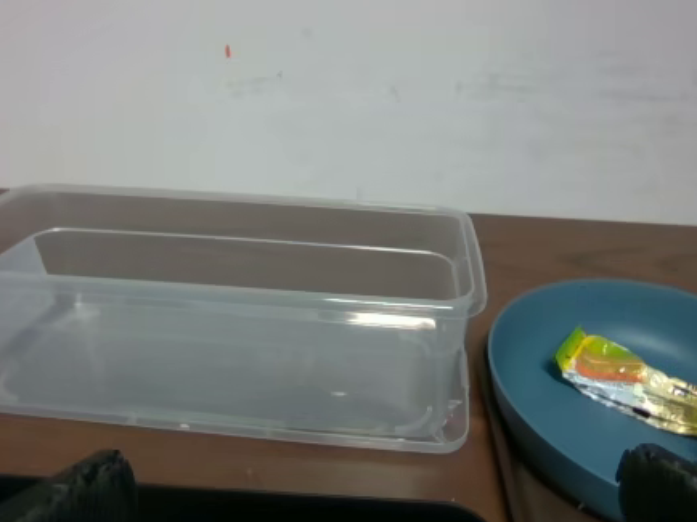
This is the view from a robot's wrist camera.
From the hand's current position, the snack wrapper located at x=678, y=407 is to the right.
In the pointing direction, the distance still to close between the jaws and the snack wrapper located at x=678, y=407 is 18.6 cm.
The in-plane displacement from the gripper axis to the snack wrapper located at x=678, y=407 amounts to 18.9 cm to the right and 13.4 cm down.
